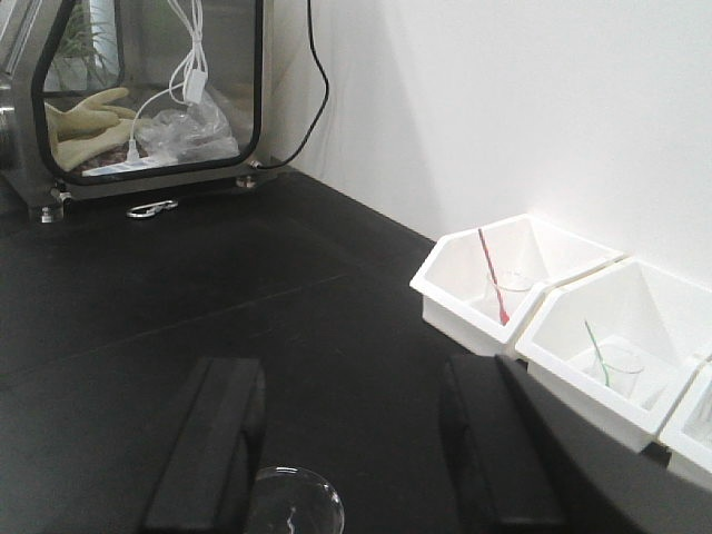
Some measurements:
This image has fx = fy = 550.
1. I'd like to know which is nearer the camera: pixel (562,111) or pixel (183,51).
pixel (562,111)
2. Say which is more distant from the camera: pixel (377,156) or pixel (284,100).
pixel (284,100)
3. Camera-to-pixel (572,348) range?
652 millimetres
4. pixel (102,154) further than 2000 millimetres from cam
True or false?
false
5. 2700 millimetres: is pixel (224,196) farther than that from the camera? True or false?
false
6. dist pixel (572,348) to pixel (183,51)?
819 millimetres
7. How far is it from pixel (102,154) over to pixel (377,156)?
522 millimetres
